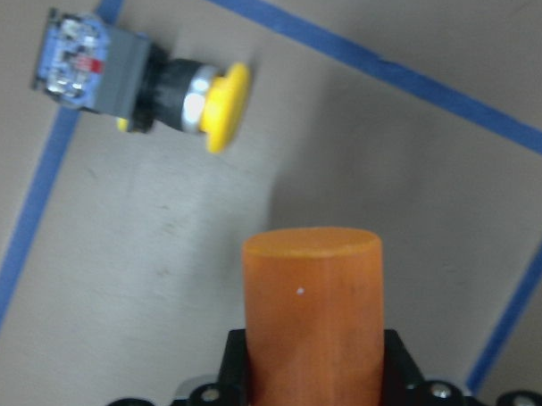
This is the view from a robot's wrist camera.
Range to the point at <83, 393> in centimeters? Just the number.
21.6
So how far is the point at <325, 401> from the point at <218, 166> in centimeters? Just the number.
11.8
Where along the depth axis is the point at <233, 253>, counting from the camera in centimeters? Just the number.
20.7
